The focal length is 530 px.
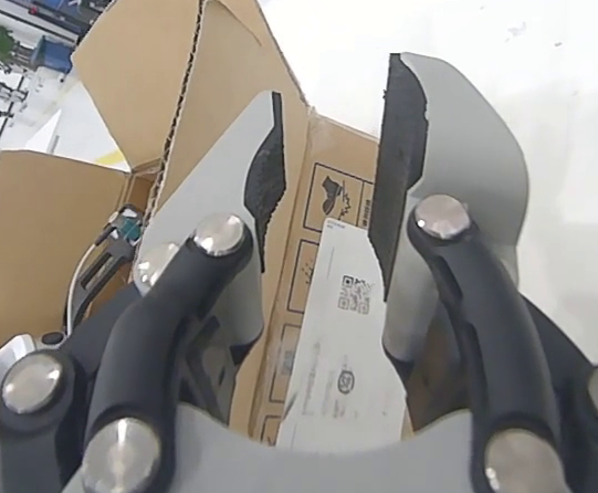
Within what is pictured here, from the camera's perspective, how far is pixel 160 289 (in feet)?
0.27

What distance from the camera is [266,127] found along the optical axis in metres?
0.11

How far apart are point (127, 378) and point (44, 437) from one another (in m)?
0.01

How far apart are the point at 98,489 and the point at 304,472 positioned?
0.02 metres

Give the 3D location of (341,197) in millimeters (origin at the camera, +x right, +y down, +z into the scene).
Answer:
(20, -25, 278)

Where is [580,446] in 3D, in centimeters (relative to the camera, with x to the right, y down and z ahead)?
(3.5, 2.5, 7.0)

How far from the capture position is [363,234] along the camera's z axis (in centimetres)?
28.7

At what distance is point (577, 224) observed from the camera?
0.972 ft

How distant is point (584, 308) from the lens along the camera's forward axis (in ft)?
0.94

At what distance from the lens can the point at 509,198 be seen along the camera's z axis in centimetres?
9.0

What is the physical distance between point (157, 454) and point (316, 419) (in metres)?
0.23

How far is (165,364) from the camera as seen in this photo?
7.3 cm

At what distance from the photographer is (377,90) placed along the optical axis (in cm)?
47.6

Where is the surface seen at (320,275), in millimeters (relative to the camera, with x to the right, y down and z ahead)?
(9, 13, 276)

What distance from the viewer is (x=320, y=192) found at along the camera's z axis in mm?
272

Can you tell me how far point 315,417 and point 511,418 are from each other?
0.22 metres

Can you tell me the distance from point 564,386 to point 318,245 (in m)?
0.20

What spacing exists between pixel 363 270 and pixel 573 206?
0.13 m
